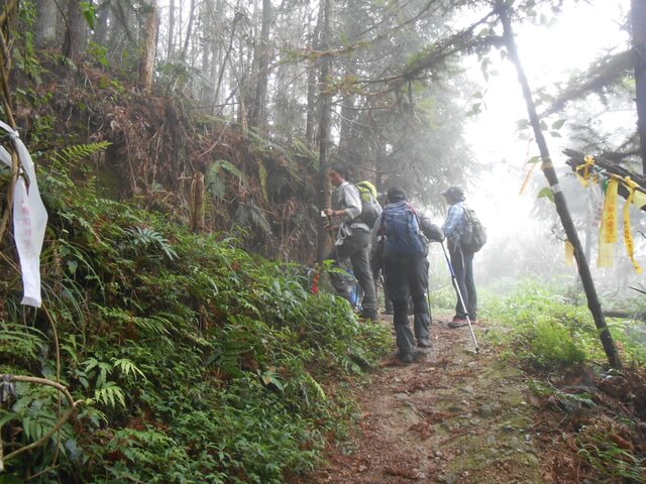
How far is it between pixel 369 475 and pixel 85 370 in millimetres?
2357

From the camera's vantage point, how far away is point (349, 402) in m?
4.62

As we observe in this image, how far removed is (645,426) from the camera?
12.3 feet

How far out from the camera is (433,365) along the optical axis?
18.9 ft

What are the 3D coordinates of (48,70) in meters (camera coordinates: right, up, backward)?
(-3.92, 2.46, -6.20)

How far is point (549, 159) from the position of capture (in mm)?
4828

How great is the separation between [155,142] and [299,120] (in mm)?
4863

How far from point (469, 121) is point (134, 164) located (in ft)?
46.3

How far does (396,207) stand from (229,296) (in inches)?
112

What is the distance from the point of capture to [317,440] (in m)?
3.77

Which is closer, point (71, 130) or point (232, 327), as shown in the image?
point (232, 327)

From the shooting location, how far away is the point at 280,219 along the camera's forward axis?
29.2 feet

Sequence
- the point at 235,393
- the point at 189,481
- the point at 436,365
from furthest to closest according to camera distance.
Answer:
the point at 436,365
the point at 235,393
the point at 189,481

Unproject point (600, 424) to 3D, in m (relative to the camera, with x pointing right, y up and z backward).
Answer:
(2.37, -1.56, -3.70)

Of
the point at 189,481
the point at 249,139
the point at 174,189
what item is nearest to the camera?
the point at 189,481

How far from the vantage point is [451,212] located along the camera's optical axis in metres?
7.58

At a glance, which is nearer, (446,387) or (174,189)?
(446,387)

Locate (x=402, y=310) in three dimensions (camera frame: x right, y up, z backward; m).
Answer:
(1.09, -0.93, -5.93)

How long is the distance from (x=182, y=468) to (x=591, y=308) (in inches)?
176

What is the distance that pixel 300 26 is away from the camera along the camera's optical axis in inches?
456

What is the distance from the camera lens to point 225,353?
3.95 meters

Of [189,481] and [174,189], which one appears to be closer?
[189,481]

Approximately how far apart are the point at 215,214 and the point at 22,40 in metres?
3.45
